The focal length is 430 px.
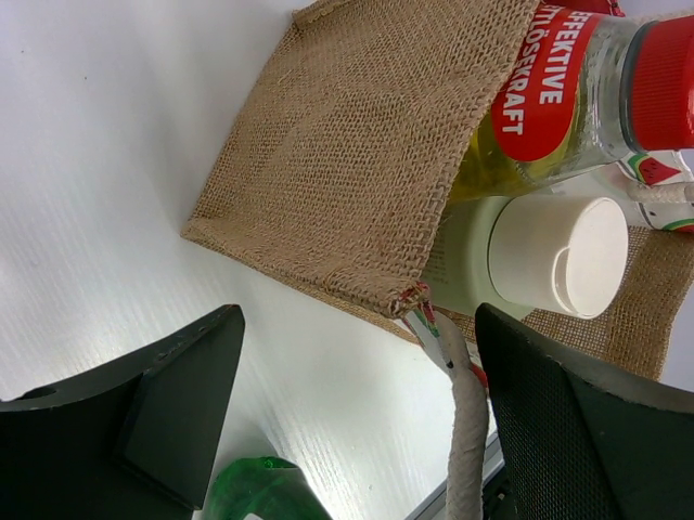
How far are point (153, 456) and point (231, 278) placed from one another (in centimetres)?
15.2

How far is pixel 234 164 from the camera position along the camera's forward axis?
203 millimetres

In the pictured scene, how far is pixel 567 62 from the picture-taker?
104 mm

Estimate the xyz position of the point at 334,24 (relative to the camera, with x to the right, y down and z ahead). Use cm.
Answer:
(-0.8, -11.0, 19.5)

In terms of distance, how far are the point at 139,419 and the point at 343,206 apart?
0.248ft

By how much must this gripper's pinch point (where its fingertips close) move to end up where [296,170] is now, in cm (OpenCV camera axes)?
(-2.2, -5.3, 0.8)

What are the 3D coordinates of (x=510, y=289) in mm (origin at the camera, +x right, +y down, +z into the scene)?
(62, 11, 166)

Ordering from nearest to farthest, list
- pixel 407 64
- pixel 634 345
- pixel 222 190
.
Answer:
pixel 407 64
pixel 222 190
pixel 634 345

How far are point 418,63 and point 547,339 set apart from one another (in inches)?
3.66

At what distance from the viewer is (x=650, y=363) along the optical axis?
22.4 centimetres

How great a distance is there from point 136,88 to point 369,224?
14.8 cm

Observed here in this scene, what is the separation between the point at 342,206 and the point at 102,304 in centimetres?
14.0

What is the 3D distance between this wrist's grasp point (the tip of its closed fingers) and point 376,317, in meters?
0.14

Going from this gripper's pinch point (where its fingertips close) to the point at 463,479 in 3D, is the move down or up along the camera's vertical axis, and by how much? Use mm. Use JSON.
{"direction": "down", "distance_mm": 34}

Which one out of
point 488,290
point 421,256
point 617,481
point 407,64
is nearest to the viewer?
point 617,481

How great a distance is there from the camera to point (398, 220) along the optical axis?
103 mm

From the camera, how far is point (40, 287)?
183mm

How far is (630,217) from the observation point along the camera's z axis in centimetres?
24.3

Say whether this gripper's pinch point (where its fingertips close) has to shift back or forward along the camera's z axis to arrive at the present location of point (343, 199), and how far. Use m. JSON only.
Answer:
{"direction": "back", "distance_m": 0.021}

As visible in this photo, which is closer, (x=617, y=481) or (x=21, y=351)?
(x=617, y=481)

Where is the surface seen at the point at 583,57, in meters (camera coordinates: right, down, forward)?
(0.057, -0.050, 0.103)

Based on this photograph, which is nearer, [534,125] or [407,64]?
[534,125]

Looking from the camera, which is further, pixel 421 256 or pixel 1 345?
pixel 1 345

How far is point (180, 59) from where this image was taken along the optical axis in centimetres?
20.1

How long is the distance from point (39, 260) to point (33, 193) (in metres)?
0.03

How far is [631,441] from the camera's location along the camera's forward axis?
63mm

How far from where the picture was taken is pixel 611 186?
0.741ft
